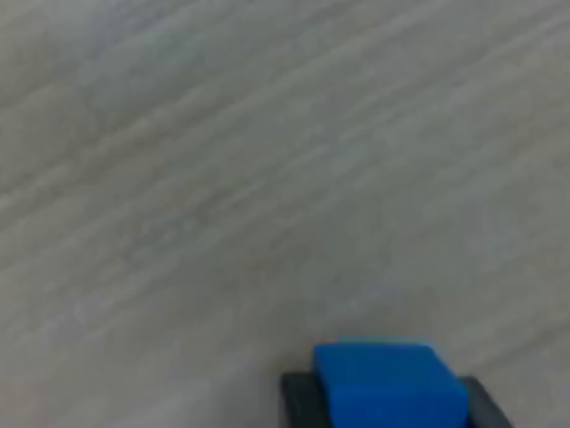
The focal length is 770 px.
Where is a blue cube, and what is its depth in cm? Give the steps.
Position in the image: (397, 403)
Opposite edges: (326, 400), (466, 400)
Span in the image = 466 - 326 = 140 px
Real span ≈ 2.7 cm
Distance from the camera = focal length * real span / span in the image = 770 * 2.7 / 140 = 14.8 cm
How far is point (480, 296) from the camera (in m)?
0.179
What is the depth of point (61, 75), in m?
0.171
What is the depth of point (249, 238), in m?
0.177
